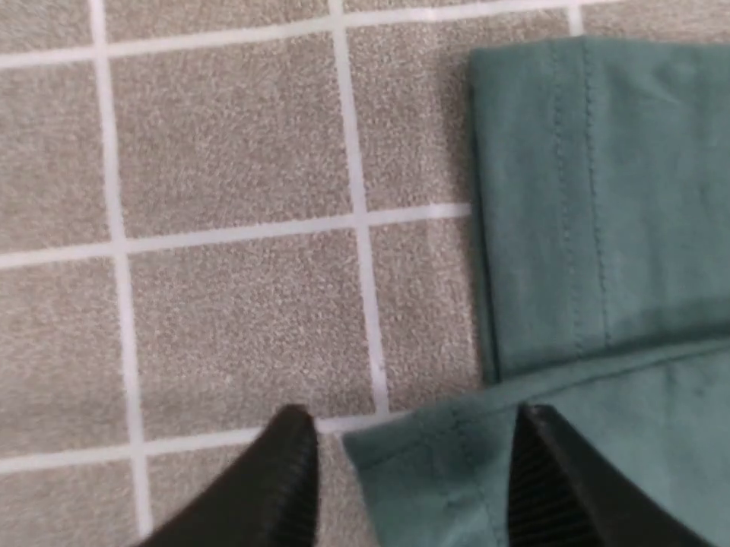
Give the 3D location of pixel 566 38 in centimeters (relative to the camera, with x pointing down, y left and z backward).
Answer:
(-4.8, -4.1, -14.0)

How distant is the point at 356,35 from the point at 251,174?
36 millimetres

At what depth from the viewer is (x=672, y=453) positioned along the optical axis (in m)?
0.13

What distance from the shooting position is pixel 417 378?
0.14 metres

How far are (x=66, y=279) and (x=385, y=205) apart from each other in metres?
0.07

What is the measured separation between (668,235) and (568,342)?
0.098ft

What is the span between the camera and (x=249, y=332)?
14.0 centimetres

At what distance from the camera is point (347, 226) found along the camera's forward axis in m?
0.14

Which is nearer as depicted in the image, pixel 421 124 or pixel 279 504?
pixel 279 504

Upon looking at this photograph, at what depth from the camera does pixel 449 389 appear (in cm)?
13.7

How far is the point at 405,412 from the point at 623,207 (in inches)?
2.39

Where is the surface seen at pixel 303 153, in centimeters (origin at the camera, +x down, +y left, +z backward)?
(-2.5, 1.3, -14.3)

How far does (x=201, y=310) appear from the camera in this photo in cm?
14.1

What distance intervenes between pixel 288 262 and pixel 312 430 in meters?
0.04

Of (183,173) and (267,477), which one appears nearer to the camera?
(267,477)

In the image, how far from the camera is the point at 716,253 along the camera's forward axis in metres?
0.14

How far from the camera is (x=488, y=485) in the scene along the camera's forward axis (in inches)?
5.36

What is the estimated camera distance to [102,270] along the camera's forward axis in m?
0.14

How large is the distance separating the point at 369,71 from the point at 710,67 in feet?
0.23

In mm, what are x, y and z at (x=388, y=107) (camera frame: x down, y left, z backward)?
(-34, -5, -142)
